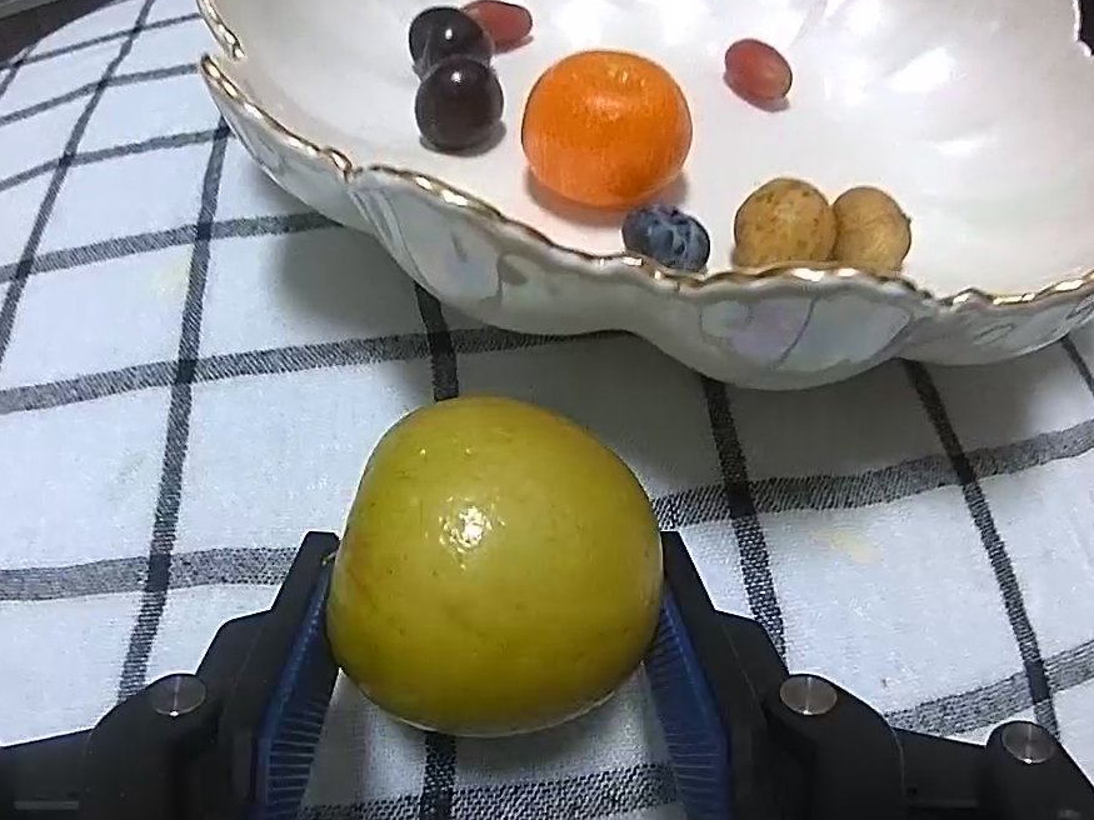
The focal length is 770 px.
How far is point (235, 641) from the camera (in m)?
0.085
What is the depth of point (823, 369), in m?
0.127
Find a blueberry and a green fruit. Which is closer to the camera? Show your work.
Blueberry: at (669, 235), depth ≈ 17.5 cm
Green fruit: at (495, 568), depth ≈ 8.4 cm
Depths: 8.4 < 17.5
Closer to the camera: green fruit
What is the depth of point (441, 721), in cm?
8.8
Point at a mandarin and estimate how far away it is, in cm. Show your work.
Position in the image: (607, 128)
Endpoints: (521, 130), (692, 130)
Span in the image = 692 - 521 = 171 px
Actual span ≈ 4.4 cm
Distance = focal length × actual span / span in the image = 770 × 4.4 / 171 = 19.8 cm
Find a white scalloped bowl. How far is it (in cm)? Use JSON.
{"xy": [947, 83], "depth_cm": 23.3}
